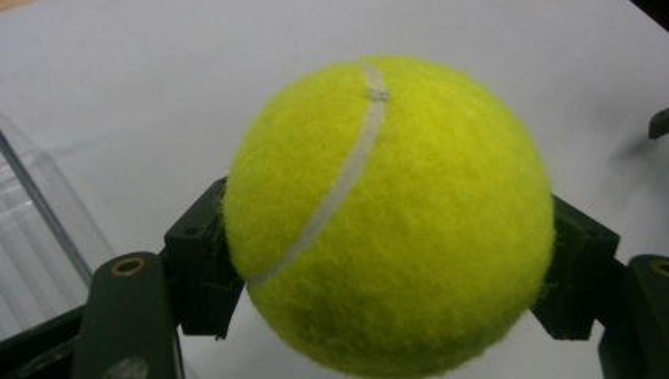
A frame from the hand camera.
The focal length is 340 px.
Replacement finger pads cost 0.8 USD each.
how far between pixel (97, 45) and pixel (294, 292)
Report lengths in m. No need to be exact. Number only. 0.27
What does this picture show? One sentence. A close-up of a yellow-green tennis ball between the black fingers of a gripper, over a light grey surface.
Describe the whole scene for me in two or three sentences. A fuzzy yellow-green tennis ball with a pale seam sits between two black gripper fingers. Behind it is a plain light grey surface. Part of a clear plastic item shows at the left edge, and something dark pokes in at the upper right.
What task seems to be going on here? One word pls Grasping
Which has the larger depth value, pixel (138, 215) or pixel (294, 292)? pixel (138, 215)
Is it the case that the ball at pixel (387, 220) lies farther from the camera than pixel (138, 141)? No.
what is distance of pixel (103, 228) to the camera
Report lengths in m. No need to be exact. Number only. 0.19
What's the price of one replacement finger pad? 0.8 USD
